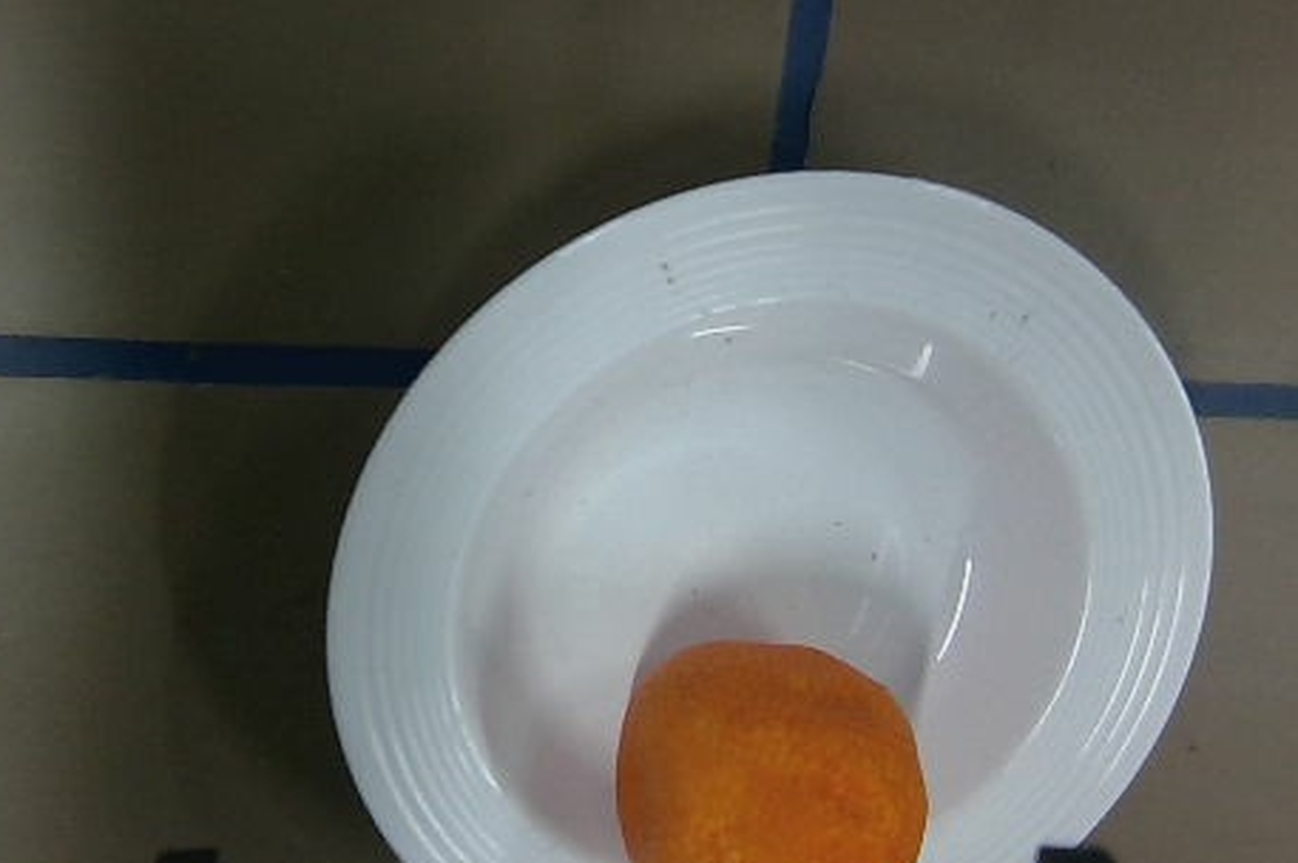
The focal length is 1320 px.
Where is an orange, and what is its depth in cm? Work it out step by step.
Location: (771, 782)
Edge pixels: (617, 792), (924, 792)
Size in the image = 924 − 617 = 307 px
True size ≈ 7.2 cm
Depth = focal length × true size ÷ size in the image = 1320 × 7.2 ÷ 307 = 31.0 cm
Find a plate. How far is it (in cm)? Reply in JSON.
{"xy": [853, 418], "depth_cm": 32.9}
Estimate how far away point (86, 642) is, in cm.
33.0
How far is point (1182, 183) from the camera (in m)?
0.333
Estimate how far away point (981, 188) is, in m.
0.326
